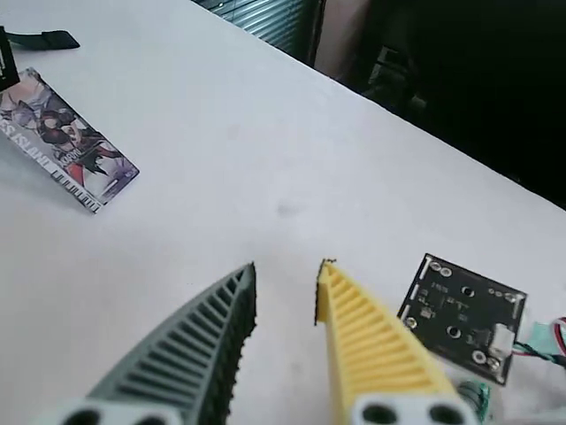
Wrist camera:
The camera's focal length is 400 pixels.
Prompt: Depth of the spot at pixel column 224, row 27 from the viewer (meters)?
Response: 0.484 metres

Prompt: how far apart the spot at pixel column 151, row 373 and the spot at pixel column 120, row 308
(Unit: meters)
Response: 0.176 metres

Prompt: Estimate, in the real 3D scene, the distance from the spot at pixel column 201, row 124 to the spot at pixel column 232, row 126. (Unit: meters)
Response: 0.029 metres

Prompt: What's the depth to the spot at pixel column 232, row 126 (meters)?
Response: 0.377 metres

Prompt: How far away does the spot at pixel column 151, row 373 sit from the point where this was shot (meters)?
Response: 0.086 metres

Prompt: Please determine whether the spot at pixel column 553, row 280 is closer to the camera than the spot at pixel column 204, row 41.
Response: Yes

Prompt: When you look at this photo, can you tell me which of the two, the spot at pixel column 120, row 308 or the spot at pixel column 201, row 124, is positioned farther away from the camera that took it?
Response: The spot at pixel column 201, row 124

